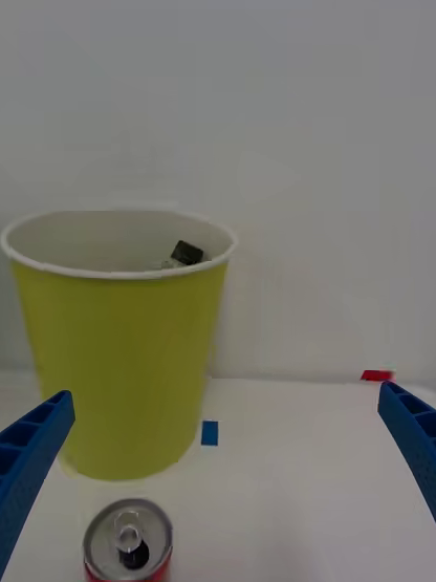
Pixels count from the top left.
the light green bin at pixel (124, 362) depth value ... 335mm
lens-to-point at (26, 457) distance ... 108mm
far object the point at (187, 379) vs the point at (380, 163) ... the point at (380, 163)
